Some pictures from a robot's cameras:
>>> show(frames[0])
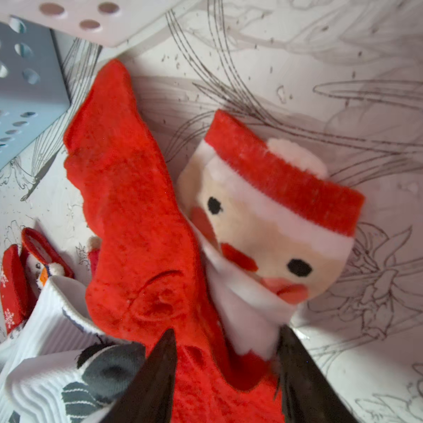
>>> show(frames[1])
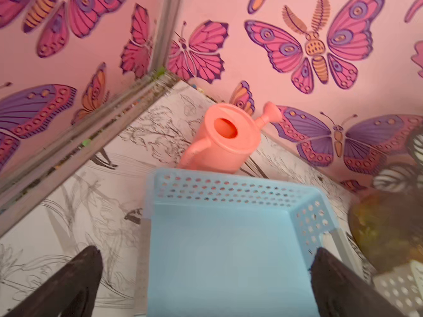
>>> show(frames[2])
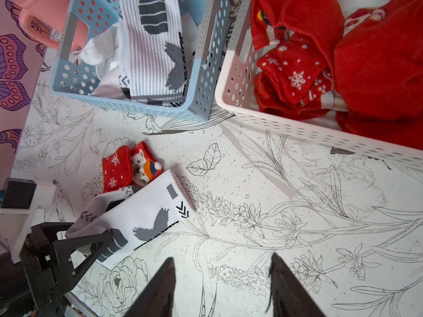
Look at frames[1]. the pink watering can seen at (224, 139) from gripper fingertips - 8.5 in
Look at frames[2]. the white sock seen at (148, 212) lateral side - left
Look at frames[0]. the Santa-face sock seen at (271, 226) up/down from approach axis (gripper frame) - up 1.8 in
